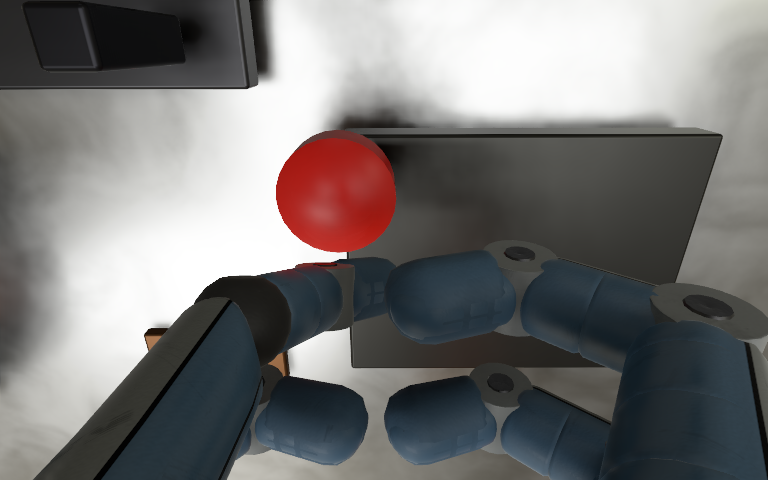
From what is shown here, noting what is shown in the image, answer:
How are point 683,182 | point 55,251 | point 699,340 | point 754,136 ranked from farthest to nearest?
point 55,251
point 754,136
point 683,182
point 699,340

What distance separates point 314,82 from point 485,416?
7.02 inches

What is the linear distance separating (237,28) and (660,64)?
0.20 meters

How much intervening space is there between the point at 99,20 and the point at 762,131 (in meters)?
0.30

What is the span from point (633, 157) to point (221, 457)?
0.21 metres

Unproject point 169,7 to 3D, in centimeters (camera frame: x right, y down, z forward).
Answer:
(-8.9, -9.6, 17.6)

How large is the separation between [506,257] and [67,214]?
10.28 inches

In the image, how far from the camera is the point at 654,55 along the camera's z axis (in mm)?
212

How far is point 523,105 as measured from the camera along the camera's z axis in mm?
222

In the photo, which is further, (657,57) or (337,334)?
(337,334)

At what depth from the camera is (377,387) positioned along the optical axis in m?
0.30

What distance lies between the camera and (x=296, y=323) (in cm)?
8.7

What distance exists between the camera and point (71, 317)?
27.6 cm

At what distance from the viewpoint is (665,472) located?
0.04m

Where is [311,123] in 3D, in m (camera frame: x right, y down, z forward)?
(-0.038, -0.062, 0.225)

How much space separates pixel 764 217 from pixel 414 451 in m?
0.27

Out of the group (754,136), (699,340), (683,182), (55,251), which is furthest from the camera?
(55,251)

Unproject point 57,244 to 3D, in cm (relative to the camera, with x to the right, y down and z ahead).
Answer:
(-19.5, 0.3, 25.4)

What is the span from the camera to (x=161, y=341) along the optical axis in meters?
0.07

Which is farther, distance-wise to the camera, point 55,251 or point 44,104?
point 55,251

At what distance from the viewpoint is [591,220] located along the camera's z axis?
217 mm

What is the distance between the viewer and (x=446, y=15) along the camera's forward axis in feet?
0.67

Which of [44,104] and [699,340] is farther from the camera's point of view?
[44,104]
